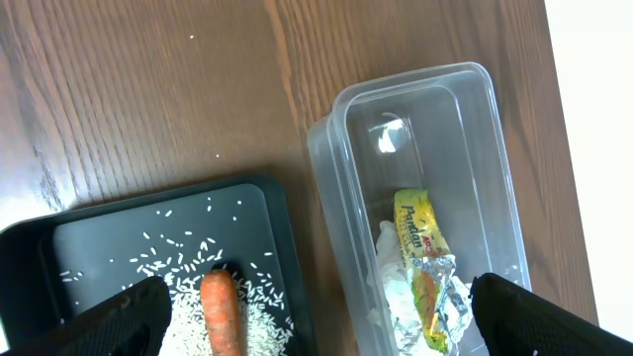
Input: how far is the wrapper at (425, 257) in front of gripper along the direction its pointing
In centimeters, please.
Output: 16.1 cm more.
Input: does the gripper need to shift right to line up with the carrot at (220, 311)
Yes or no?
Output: no
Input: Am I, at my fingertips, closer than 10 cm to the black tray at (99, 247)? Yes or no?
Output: no
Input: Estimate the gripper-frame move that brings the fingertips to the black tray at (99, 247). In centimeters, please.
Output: It's 16.9 cm to the left, 8.4 cm down and 12.6 cm forward in the gripper's frame.
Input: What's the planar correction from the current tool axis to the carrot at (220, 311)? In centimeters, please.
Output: To line the gripper up with the carrot at (220, 311) in its own frame, it should move 7.6 cm to the left and 13.1 cm down.
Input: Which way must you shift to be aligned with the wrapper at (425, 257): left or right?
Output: That's right.
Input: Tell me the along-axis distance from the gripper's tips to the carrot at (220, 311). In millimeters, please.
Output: 107 mm in the pointing direction.
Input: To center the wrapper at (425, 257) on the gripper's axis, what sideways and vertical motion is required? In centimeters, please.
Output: To line the gripper up with the wrapper at (425, 257) in its own frame, it should move 9.9 cm to the right and 12.2 cm down.
